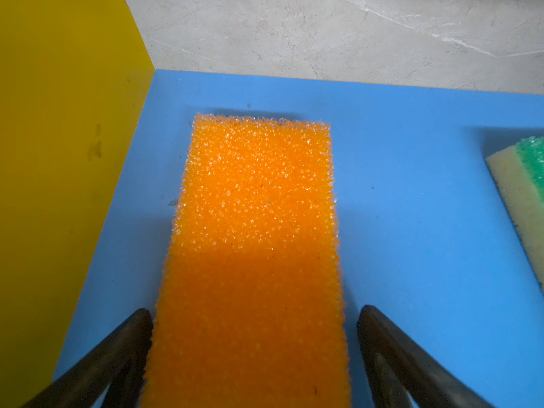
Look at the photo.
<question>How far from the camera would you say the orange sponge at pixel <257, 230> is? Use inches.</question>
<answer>3.7 inches.</answer>
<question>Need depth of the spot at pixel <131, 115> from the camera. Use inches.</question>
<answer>4.9 inches.</answer>
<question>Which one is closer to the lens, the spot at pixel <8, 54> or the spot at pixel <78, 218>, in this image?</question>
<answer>The spot at pixel <8, 54>.</answer>
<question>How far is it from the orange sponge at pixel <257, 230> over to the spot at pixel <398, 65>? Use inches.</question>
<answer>13.7 inches.</answer>
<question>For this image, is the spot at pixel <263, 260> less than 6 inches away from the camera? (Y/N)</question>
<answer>Y.</answer>
